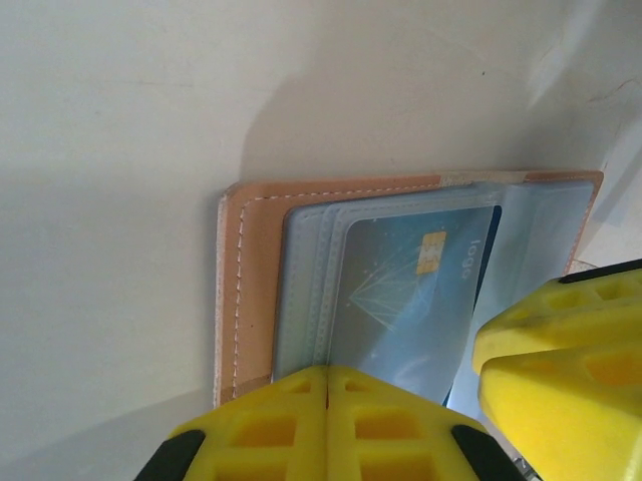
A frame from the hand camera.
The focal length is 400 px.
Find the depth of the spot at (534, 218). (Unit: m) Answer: 0.134 m
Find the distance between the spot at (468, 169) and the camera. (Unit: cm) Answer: 11.1 cm
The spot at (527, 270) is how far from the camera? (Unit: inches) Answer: 5.7 in
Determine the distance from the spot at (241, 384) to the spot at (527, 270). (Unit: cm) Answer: 11.3 cm
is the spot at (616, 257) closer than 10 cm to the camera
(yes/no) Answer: No
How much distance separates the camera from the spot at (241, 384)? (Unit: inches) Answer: 3.2 in
